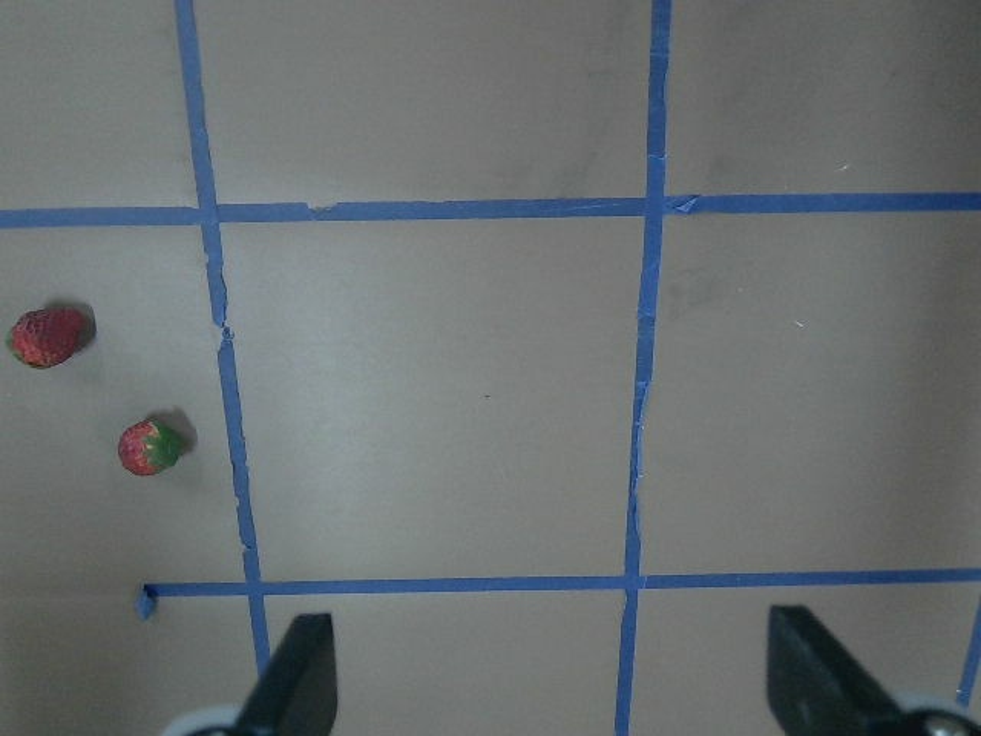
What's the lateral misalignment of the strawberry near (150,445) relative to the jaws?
20.7 cm to the left

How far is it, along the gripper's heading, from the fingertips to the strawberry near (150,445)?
about 23.7 cm

